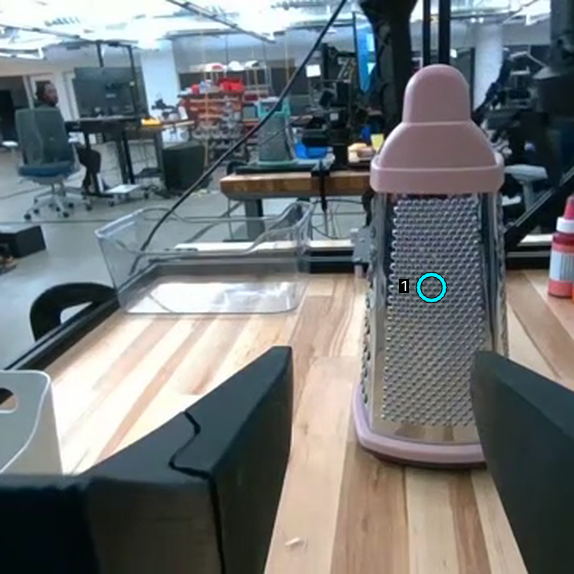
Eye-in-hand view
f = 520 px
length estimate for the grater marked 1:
25.4cm
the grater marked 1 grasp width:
8.4cm
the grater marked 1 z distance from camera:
32.3cm
